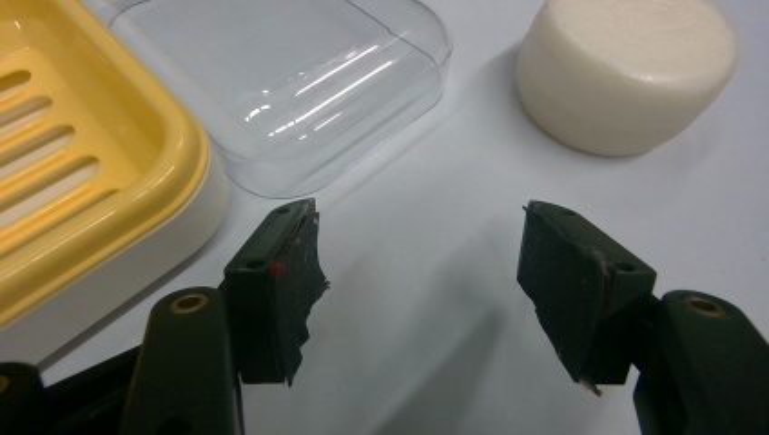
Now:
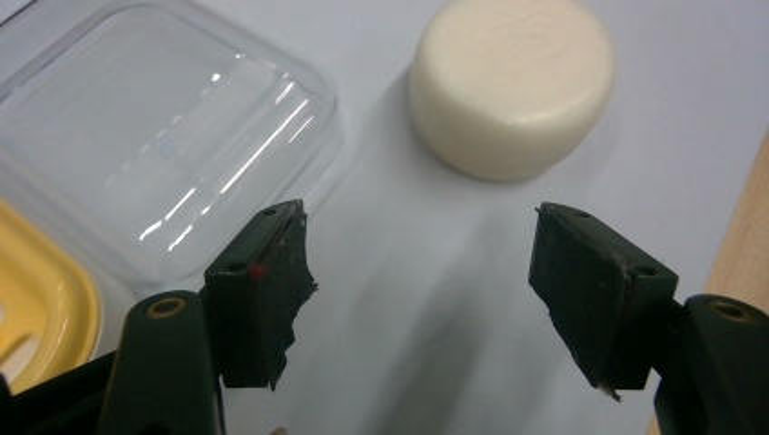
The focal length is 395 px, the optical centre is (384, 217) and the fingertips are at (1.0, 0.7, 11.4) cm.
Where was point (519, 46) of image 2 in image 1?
[644, 18]
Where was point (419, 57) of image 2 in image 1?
[543, 13]
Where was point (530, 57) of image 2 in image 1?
[655, 29]
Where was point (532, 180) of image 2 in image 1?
[630, 160]
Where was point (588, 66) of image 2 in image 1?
[712, 46]
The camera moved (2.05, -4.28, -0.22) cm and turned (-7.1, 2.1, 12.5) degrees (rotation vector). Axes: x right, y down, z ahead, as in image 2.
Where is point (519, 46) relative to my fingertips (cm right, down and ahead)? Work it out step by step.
Match in image 1: (644, 18)
Lens distortion: small
Without the rotation = (644, 18) rotated by (7.1, -2.1, -12.5) degrees = (587, -97)
Shift in y = -97 - 46 = -143 px
Pixels from centre = -97 - 217 = -314 px
Depth = (focal length × move down - pixels from centre × move ahead) / shift = (395 × (-4.28) - (-314) × (-0.22)) / (-143) = (-1690.6 - 69.08) / (-143) = -1759.68 / (-143) = 12.3 cm
Right of the camera = (x - centre x) × depth / focal length = (519 - 384) × 12.3 / 395 = 4.2 cm
Down from the camera = (y - centre y) × depth / focal length = (46 - 217) × 12.3 / 395 = -5.3 cm
From the fingertips = (right, down, depth) - fingertips = (4.2, -5.3, 12.3) - (1.0, 0.7, 11.4) = (3.2, -6.0, 0.9) cm
Would closing now pinch that exact spot? no
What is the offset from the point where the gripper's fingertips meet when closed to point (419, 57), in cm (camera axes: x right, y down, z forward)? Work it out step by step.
Match in image 1: (543, 13)
Lens distortion: small
Without the rotation = (543, 13) rotated by (7.1, -2.1, -12.5) degrees = (482, -81)
Shift in y = -81 - 57 = -138 px
Pixels from centre = -81 - 217 = -298 px
Depth = (focal length × move down - pixels from centre × move ahead) / shift = (395 × (-4.28) - (-298) × (-0.22)) / (-138) = (-1690.6 - 65.56) / (-138) = -1756.16 / (-138) = 12.7 cm
Right of the camera = (x - centre x) × depth / focal length = (419 - 384) × 12.7 / 395 = 1.1 cm
Down from the camera = (y - centre y) × depth / focal length = (57 - 217) × 12.7 / 395 = -5.1 cm
From the fingertips = (right, down, depth) - fingertips = (1.1, -5.1, 12.7) - (1.0, 0.7, 11.4) = (0.1, -5.8, 1.3) cm
Would closing now pinch that exact spot? no
